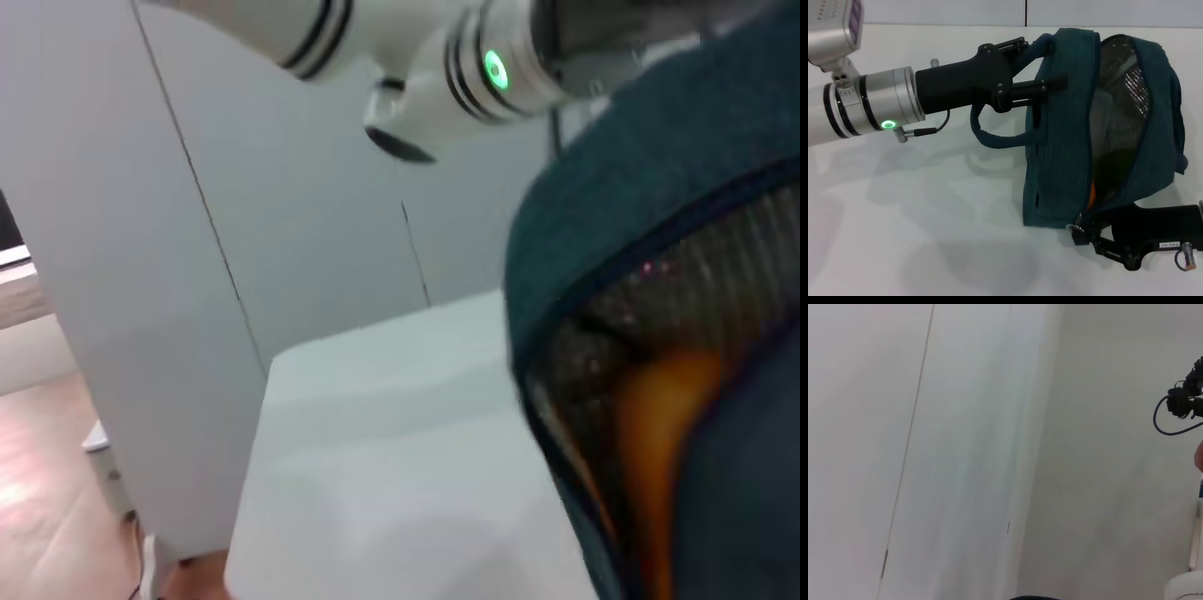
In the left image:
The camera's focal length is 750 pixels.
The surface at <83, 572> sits 150 centimeters from the camera.
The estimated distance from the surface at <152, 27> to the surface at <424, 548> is 98 centimeters.
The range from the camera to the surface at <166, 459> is 137 centimeters.
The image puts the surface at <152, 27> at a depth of 112 centimeters.
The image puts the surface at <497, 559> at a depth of 37 centimeters.
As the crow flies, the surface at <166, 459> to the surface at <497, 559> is 112 centimeters.
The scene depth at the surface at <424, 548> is 39 centimeters.
